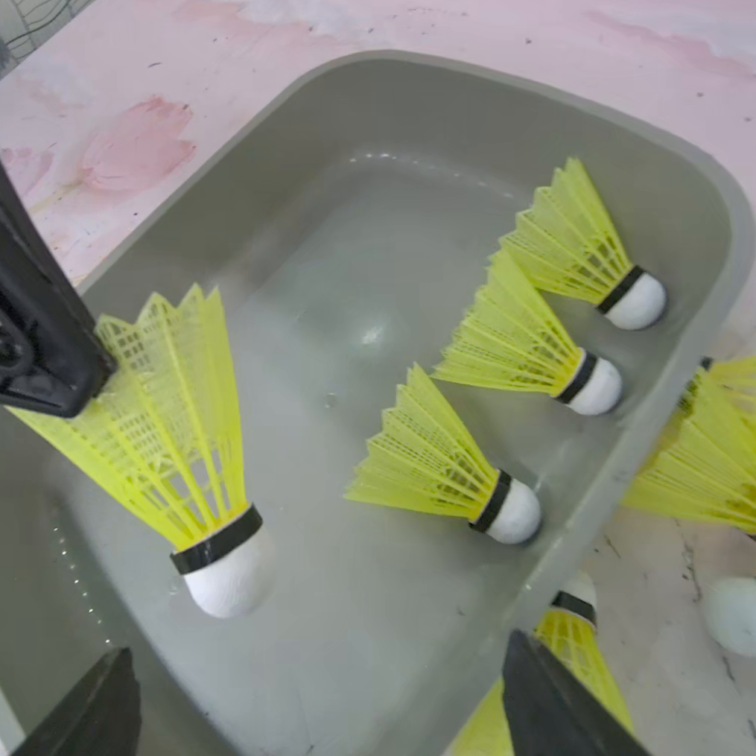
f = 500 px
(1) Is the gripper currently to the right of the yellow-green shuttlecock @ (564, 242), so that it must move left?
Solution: No.
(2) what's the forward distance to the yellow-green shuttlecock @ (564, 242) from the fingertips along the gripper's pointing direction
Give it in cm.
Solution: 17.6
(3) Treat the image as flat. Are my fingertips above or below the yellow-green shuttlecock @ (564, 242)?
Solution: Below.
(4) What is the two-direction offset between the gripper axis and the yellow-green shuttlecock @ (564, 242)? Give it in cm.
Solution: right: 11.4, up: 3.9
